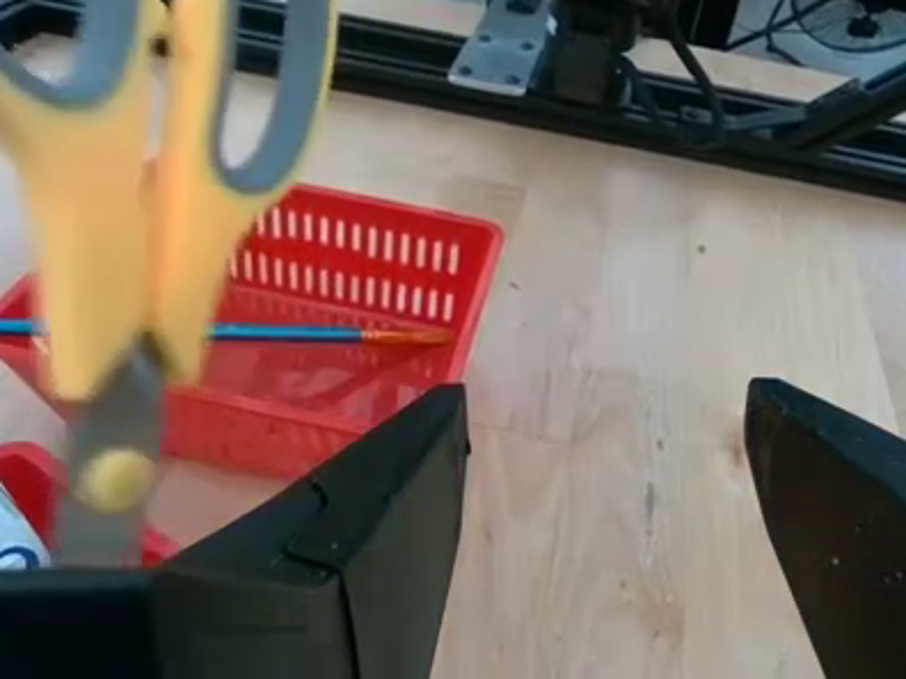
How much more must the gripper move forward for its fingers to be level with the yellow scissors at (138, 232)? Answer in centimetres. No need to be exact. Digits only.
2

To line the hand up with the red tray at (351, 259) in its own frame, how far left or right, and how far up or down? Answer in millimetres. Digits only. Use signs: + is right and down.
[-88, 46]

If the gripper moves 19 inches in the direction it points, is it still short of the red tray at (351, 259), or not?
Nope.

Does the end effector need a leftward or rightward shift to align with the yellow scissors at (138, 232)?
left

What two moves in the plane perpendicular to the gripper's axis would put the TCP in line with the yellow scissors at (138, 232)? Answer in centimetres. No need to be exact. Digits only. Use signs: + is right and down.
[-8, -2]

